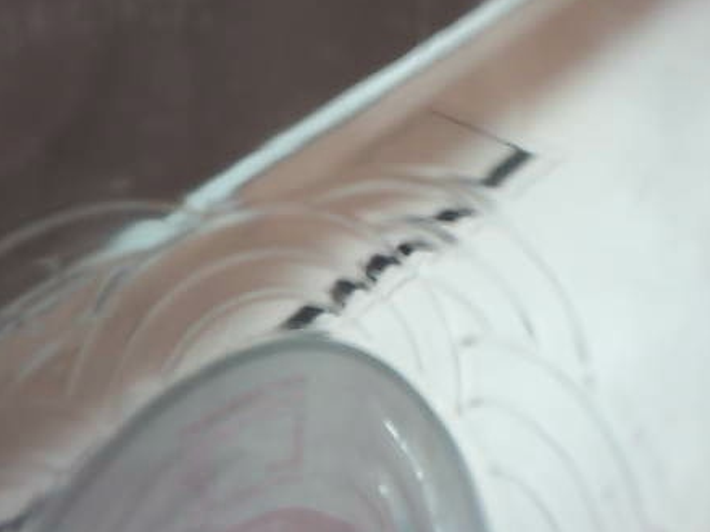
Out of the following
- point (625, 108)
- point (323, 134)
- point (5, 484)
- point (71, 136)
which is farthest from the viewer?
point (323, 134)

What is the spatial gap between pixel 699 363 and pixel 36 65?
33.4 centimetres

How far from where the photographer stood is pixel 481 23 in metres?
0.541

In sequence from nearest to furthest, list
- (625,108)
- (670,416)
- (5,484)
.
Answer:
1. (670,416)
2. (5,484)
3. (625,108)

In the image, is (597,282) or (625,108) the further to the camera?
(625,108)

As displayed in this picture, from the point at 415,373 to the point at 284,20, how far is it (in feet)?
0.764

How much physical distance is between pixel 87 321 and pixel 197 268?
0.066 meters

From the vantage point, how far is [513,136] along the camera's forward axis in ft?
1.447

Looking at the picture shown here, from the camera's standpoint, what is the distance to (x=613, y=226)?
365 mm

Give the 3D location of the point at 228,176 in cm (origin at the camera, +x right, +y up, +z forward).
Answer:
(-8.1, 5.7, 46.7)

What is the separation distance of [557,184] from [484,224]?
48mm

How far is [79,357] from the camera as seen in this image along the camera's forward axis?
15.30 inches

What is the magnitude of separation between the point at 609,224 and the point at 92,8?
10.95 inches

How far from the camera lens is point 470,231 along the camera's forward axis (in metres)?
0.388

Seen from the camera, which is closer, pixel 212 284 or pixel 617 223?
pixel 617 223

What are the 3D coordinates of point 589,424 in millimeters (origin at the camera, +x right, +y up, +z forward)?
(92, -63, 287)

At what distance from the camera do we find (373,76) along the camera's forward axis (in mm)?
502

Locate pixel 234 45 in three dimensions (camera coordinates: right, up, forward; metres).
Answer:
(-0.069, 0.127, 0.425)

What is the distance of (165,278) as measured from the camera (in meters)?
0.421

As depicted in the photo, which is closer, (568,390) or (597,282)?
(568,390)

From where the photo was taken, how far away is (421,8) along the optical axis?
49.7 centimetres

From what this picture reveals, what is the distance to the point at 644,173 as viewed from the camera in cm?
38.8

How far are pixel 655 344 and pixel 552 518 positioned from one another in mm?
92
